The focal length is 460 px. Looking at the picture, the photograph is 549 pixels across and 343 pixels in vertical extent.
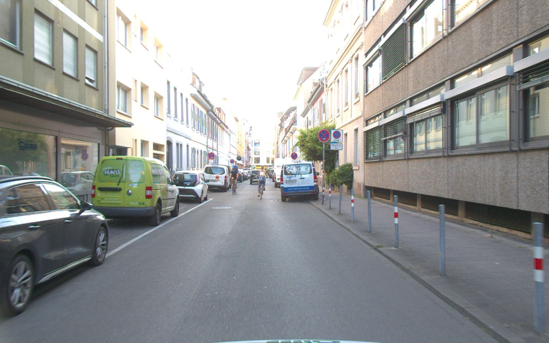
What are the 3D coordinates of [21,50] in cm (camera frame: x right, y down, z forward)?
(-705, -309, 1263)

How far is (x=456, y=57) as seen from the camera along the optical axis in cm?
1176

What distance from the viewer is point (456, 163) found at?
11.7m

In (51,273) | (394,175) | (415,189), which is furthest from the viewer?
(394,175)

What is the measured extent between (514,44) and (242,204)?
13208 mm

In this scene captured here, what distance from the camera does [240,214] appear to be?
50.6ft

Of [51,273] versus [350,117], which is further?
[350,117]

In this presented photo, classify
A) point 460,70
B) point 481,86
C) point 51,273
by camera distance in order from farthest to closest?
point 460,70
point 481,86
point 51,273

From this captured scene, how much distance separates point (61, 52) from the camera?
14957 mm

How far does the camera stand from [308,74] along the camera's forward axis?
196 feet

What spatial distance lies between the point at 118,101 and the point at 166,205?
8.28m

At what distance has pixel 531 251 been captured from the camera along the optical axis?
7.73 meters

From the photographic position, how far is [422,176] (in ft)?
47.3

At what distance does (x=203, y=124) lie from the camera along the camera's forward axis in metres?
49.3

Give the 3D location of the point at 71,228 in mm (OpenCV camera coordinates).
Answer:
(-2782, 760, 6197)

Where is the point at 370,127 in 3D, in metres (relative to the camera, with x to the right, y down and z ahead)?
(4.16, -1.81, 21.09)

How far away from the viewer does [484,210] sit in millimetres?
11141

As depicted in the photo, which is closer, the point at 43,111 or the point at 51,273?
the point at 51,273

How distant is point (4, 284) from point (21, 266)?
237 mm

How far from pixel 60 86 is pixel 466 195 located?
41.5ft

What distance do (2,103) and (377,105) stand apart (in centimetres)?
1418

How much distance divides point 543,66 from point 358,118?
16.2 metres
